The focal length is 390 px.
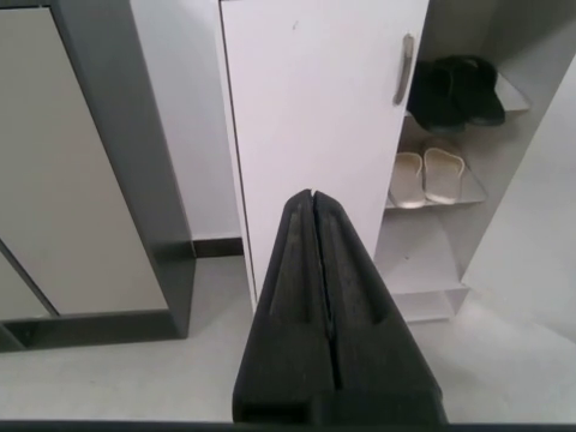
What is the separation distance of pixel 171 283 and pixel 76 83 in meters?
0.491

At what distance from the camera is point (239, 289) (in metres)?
1.082

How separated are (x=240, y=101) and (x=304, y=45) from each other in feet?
0.354

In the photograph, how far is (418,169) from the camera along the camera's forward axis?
847mm

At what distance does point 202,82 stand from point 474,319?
871mm

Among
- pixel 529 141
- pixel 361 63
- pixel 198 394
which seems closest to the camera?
pixel 361 63

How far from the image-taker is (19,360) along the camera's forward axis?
0.956 m

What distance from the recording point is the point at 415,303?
3.354 feet

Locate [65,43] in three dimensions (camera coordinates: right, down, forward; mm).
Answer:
(-261, -202, 460)

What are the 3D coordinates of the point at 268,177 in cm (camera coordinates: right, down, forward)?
(-3.2, -6.1, 62.7)

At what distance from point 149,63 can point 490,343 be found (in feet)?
3.288

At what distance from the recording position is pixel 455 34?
0.792 m

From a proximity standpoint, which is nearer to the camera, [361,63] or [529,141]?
[361,63]

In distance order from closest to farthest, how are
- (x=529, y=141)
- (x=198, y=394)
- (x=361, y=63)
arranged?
1. (x=361, y=63)
2. (x=529, y=141)
3. (x=198, y=394)

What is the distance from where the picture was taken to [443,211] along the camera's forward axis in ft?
3.303

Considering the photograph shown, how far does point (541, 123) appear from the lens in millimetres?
618

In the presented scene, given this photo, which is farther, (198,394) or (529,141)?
(198,394)

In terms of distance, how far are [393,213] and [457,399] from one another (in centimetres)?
46.4

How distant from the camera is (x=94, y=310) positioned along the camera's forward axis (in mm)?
852

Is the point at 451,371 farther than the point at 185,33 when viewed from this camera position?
Yes

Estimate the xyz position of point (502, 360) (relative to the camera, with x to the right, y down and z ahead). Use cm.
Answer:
(51.2, 34.6, 95.0)

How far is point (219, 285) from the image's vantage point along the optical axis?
1088mm

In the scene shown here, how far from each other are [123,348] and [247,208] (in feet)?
1.882
